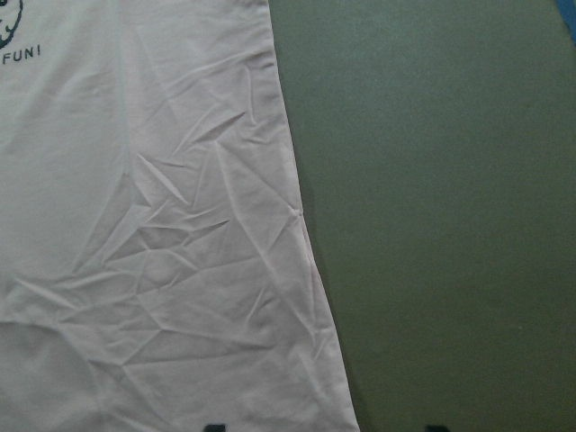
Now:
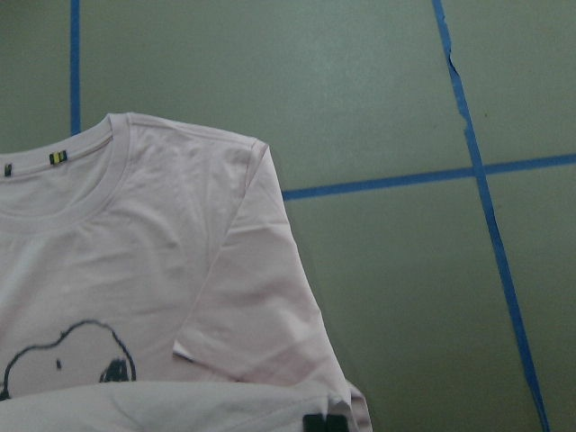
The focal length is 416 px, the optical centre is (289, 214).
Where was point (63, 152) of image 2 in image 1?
out of view
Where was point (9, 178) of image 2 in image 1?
out of view
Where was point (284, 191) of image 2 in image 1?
out of view
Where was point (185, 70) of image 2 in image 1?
out of view
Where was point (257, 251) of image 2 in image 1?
out of view
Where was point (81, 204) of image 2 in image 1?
out of view
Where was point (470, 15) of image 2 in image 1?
out of view
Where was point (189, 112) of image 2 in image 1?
out of view
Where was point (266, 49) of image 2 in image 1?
out of view
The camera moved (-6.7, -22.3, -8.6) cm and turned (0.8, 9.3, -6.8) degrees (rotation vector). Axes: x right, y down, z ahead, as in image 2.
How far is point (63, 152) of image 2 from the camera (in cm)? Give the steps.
In image 1: out of view, so can't triangulate
Estimated depth ≈ 41.5 cm
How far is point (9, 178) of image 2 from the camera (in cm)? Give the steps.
In image 1: out of view, so can't triangulate
Estimated depth ≈ 40.7 cm
